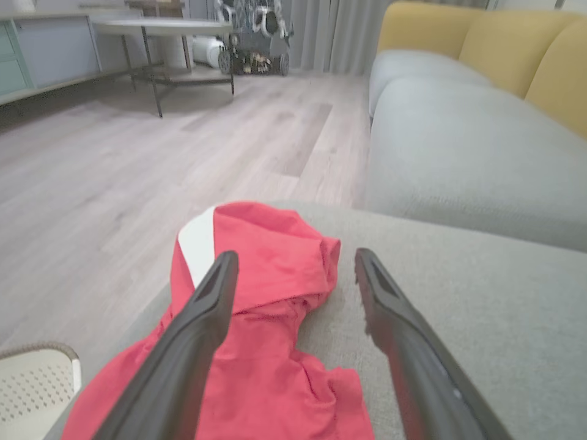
1. Along the camera's optical axis, how much farther is point (103, 322) than point (353, 312)?
38.5 cm
2. How far away does point (504, 358) sit from the point where this was shot?
21.4 cm
3. Can you measure point (150, 92) to point (504, 358)?
255.0 cm
4. Along the camera's optical axis, how much farther is point (325, 86) than point (254, 351)?
256.7 cm
5. Is the distance from the camera to point (150, 92) greater than the distance to point (12, 166)?
yes
6. How far is point (325, 86) away from point (12, 166)?
235.3 cm
7. Find the distance between point (103, 322) and point (353, 312).
62.3 cm
